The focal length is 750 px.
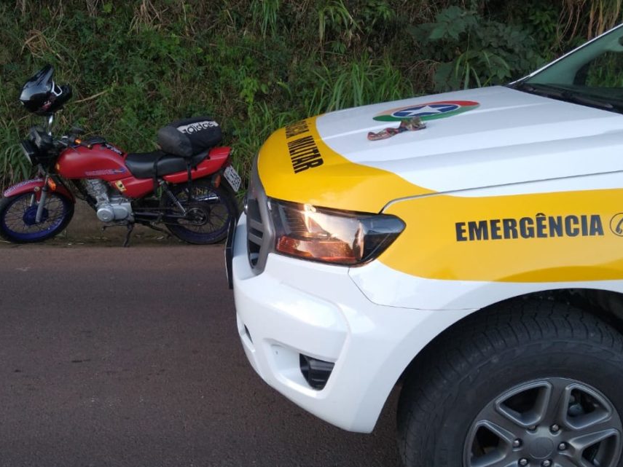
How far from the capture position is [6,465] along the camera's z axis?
314 centimetres

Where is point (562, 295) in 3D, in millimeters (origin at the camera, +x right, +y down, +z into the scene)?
(917, 226, 2721)

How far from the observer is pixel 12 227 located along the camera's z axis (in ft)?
20.1

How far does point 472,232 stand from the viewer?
7.68ft

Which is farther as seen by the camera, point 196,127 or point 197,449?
point 196,127

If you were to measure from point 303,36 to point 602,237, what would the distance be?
6.15 metres

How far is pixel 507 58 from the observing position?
23.7 feet

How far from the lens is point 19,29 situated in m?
7.85

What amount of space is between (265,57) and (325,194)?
554cm

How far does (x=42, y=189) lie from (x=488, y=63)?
416cm

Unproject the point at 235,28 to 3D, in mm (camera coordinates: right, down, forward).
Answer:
(-816, -2213, 8021)

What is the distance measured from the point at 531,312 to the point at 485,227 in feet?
1.29

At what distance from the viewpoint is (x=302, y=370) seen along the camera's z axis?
2637 mm

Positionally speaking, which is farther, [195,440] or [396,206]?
[195,440]

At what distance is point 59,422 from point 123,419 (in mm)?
291

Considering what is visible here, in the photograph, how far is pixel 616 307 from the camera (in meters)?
2.65

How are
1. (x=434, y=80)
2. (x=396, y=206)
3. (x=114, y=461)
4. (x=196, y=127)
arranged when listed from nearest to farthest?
(x=396, y=206) → (x=114, y=461) → (x=196, y=127) → (x=434, y=80)

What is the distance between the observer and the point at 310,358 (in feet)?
8.39

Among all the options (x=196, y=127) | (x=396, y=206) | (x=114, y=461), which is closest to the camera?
(x=396, y=206)

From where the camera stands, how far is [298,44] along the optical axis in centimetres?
807

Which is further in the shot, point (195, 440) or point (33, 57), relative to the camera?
point (33, 57)

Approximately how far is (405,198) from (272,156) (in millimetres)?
933

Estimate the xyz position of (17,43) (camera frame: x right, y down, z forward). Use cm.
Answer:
(-308, -199, 778)
